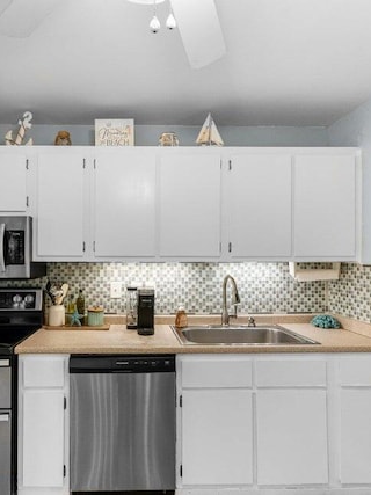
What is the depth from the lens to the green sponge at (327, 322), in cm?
303.2
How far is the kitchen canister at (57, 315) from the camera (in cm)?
301.5
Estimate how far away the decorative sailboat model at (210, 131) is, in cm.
288.1
